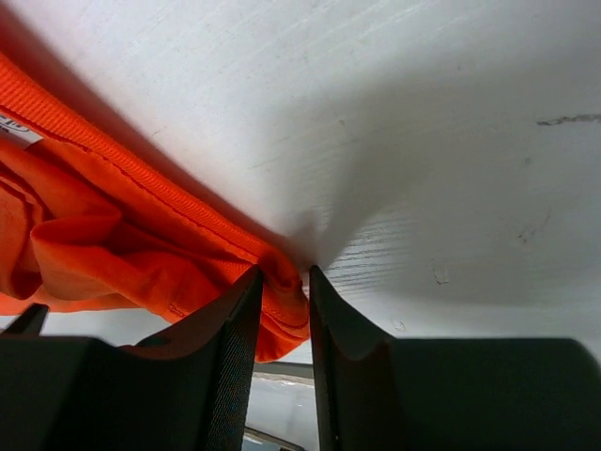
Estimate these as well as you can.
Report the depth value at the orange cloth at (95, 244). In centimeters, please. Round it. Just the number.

15

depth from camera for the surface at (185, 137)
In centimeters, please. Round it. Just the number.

11

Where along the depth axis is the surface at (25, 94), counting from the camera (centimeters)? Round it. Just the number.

11

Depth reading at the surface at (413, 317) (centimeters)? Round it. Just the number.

15

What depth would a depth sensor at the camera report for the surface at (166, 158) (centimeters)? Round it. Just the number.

12

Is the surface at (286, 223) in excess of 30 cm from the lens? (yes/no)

no

